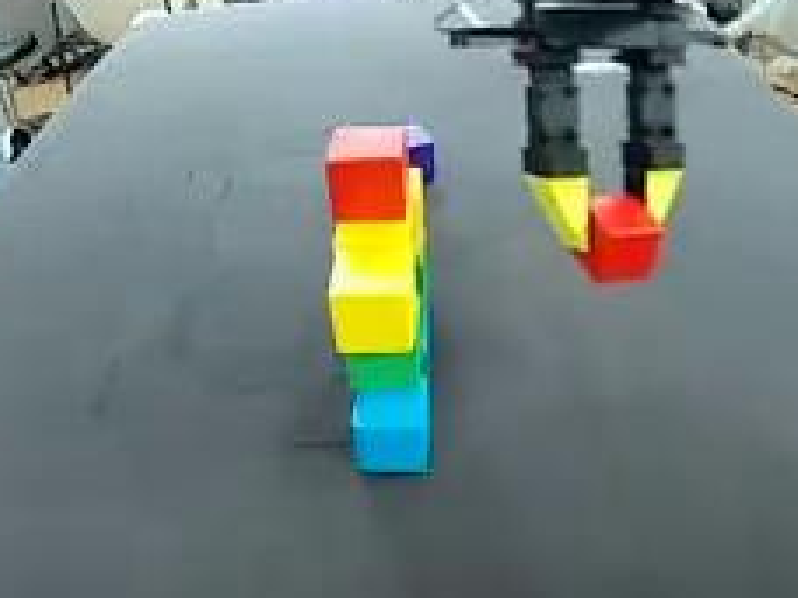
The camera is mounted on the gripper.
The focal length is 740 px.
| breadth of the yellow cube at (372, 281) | 3.3 cm |
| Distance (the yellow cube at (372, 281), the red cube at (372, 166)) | 4.8 cm |
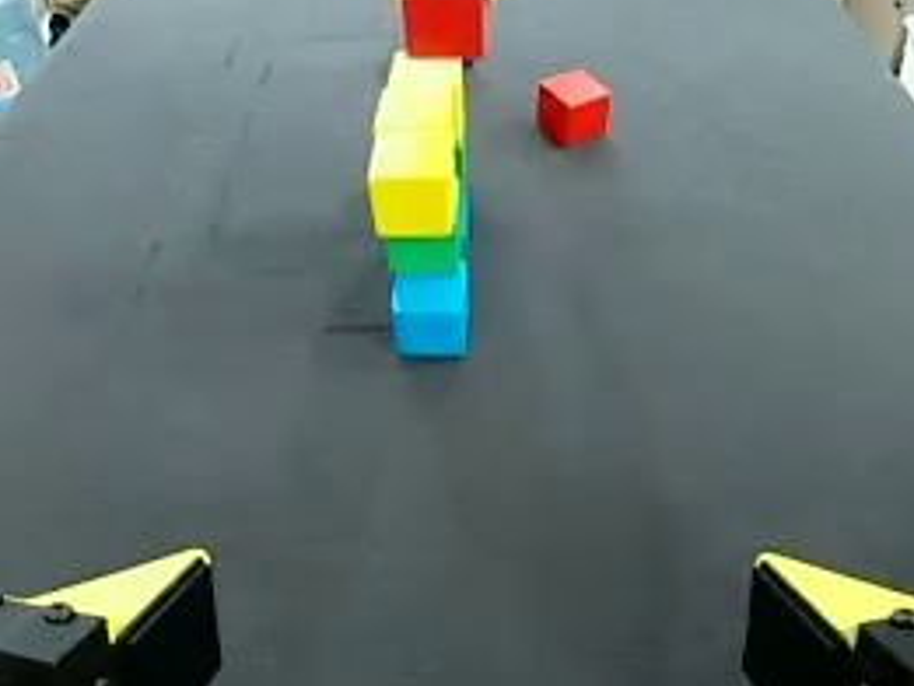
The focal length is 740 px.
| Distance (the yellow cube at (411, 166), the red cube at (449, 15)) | 6.2 cm |
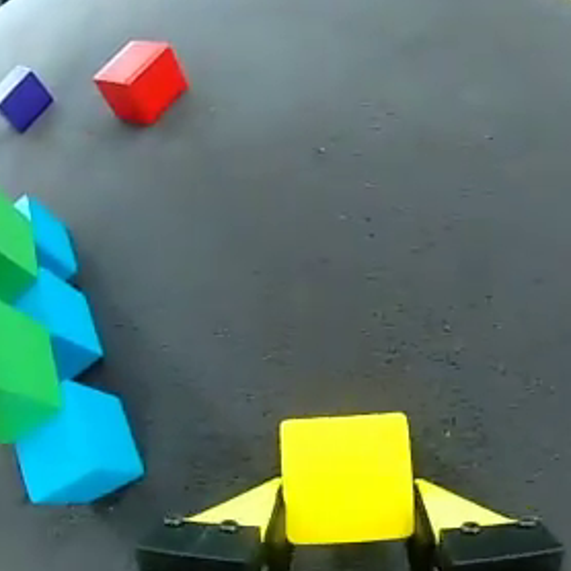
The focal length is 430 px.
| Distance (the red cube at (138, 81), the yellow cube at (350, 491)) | 19.2 cm |
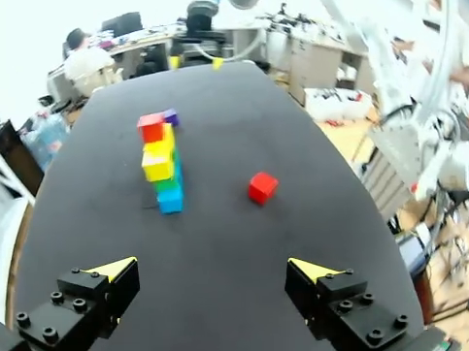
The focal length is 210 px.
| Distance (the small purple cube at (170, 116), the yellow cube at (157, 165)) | 22.7 cm |
